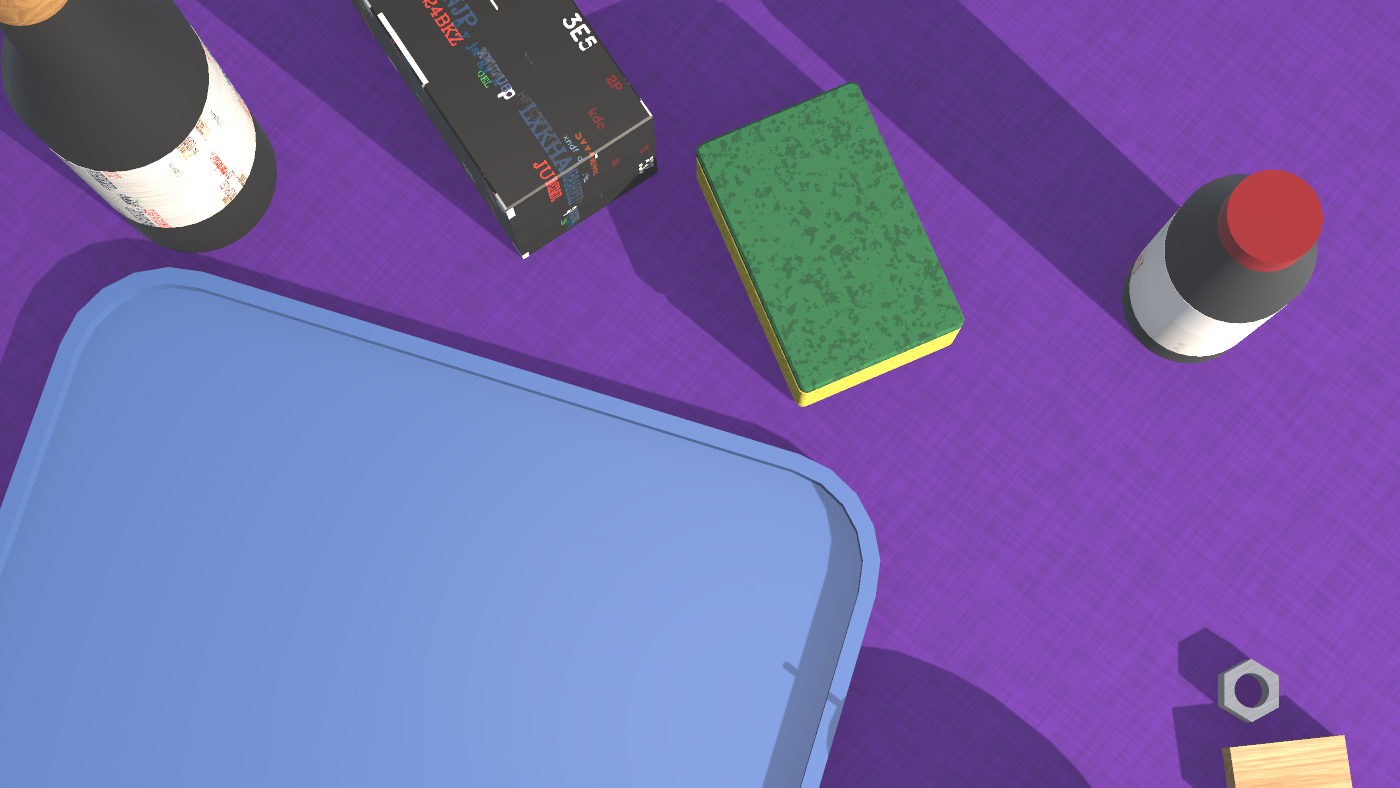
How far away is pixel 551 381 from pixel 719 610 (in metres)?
0.10

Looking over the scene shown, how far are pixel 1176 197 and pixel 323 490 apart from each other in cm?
33.3

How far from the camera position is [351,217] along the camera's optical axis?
82.3 centimetres

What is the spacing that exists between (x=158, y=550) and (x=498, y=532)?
0.12 m

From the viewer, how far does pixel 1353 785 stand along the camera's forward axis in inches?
31.06

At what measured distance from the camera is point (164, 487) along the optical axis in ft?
2.64

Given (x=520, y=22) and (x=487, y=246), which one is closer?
(x=520, y=22)

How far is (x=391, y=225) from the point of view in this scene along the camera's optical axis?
823 mm

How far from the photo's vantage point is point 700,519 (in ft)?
2.63

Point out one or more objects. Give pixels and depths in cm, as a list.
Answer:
- sponge (827, 243): 78.2 cm
- bottle (1223, 265): 71.1 cm

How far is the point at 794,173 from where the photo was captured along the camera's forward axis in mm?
787

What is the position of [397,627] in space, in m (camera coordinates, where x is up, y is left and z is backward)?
(-0.084, 0.109, -0.795)

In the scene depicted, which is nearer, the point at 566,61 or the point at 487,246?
the point at 566,61

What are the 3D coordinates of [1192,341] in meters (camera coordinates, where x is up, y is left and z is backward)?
(0.018, -0.173, -0.776)

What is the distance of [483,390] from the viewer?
80.9 centimetres

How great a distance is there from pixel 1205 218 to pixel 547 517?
0.840ft

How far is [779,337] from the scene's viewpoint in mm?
777
